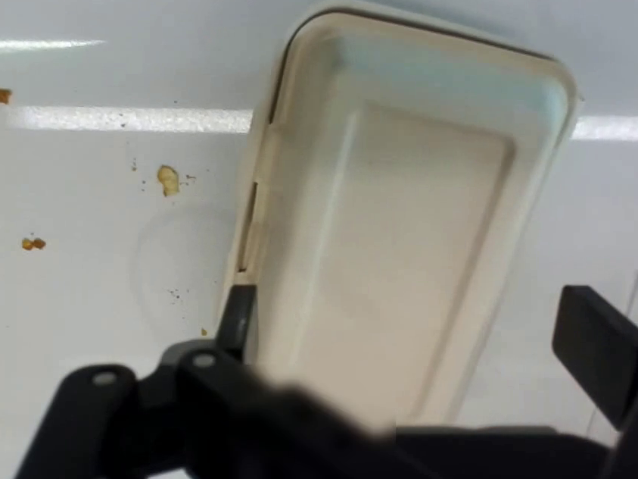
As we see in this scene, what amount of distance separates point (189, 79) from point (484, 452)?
278 mm

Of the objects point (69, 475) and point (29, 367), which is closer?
point (69, 475)

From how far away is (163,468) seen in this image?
11.3cm

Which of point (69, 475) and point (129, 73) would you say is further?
point (129, 73)

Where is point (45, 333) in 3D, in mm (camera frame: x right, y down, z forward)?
(-189, 65, 376)

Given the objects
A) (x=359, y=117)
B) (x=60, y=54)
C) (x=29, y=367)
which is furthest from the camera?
(x=29, y=367)

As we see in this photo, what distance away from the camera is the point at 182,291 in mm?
366

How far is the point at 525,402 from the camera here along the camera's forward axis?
1.320 feet

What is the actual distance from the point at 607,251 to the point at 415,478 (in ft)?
1.093

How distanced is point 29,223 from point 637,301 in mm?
398

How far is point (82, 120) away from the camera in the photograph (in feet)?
1.067

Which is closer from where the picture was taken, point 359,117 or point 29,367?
point 359,117

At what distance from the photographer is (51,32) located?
1.010 ft

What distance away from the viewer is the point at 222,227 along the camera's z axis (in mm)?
350

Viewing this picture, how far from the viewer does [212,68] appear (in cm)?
31.6

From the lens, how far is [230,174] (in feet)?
1.109

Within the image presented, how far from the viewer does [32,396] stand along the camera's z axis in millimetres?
395

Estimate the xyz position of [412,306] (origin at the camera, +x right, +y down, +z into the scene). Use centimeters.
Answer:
(5.0, 3.6, 30.0)

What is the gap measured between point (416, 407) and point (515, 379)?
0.111m

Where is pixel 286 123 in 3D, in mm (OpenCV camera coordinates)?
(-16, -57, 273)

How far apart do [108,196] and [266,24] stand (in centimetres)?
14.1

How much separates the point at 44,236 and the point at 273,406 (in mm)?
310

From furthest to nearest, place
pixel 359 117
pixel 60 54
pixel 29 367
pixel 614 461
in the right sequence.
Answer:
pixel 29 367 > pixel 60 54 > pixel 359 117 > pixel 614 461
